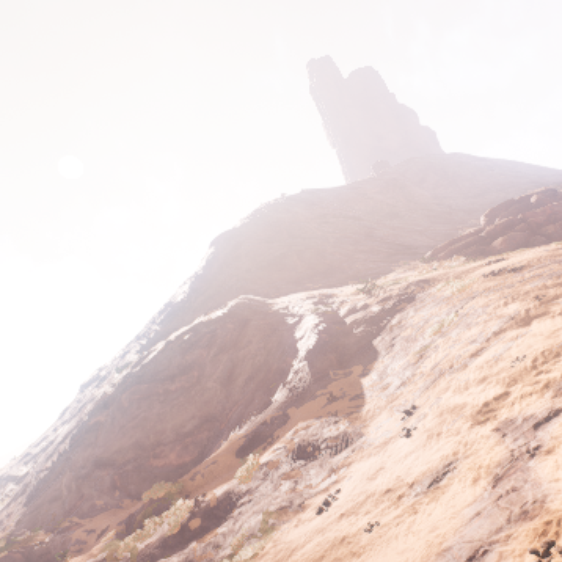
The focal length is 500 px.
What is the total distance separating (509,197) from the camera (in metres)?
61.8

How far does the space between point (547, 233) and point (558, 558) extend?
84.3ft

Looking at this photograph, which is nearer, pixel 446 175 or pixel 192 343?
pixel 192 343

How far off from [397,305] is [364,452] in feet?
29.8

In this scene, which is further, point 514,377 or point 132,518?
point 132,518

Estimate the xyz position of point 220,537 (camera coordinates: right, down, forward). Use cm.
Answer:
(-168, 747, 1465)

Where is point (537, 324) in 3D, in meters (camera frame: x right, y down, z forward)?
(7.02, 1.20, 12.96)

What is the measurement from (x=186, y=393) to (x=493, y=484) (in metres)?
20.4

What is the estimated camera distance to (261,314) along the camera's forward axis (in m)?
28.0

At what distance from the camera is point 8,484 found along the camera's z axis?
38736mm

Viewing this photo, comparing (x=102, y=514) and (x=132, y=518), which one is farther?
(x=102, y=514)

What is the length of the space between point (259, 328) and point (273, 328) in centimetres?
90

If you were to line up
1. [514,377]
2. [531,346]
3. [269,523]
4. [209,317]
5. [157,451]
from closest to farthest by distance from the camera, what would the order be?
[514,377] → [531,346] → [269,523] → [157,451] → [209,317]

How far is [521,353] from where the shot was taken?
12.0 metres

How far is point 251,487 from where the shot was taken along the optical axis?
15690 mm

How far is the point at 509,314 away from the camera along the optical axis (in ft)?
47.9

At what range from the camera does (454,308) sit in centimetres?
1771

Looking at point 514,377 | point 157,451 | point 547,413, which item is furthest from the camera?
point 157,451

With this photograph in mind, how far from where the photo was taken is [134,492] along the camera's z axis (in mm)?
22921

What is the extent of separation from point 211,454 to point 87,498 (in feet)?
19.9

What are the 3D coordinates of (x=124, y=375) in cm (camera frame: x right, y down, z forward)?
(-884, 557, 3009)

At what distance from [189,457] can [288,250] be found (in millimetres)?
20417

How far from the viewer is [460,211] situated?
195 feet
